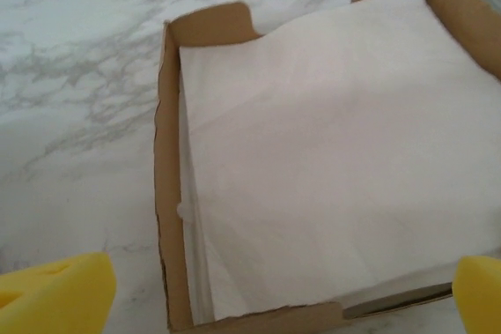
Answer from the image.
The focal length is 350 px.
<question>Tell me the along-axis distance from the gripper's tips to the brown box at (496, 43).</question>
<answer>roughly 15.4 centimetres</answer>
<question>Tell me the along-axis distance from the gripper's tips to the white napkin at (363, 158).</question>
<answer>roughly 9.9 centimetres</answer>
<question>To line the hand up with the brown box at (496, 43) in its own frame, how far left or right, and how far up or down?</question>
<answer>right 13.3 centimetres, up 3.6 centimetres</answer>
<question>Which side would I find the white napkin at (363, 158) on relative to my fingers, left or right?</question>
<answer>right</answer>
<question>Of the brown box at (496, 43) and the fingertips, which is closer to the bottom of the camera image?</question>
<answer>the fingertips</answer>
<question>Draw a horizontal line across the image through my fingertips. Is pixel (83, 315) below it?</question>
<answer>yes</answer>
